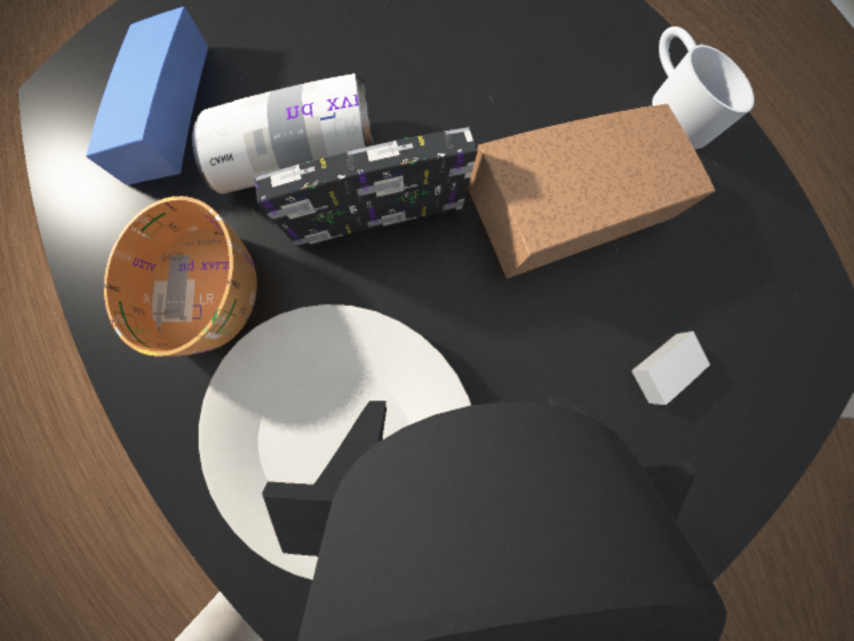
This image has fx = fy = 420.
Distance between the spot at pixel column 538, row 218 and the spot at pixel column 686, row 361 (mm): 157 millimeters
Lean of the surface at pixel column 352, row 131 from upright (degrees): 41 deg
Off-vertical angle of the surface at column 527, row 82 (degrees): 90 deg
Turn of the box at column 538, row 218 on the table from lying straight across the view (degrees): 21 deg
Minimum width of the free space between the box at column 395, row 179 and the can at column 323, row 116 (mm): 24 millimeters
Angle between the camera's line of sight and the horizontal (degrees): 83 deg
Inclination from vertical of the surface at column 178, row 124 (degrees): 0 deg
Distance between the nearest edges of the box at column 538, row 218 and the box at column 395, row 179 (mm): 8 millimeters
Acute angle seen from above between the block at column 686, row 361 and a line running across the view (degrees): 32 deg
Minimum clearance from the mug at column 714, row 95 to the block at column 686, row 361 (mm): 178 millimeters
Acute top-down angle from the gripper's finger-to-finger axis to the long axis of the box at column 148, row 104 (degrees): 88 deg
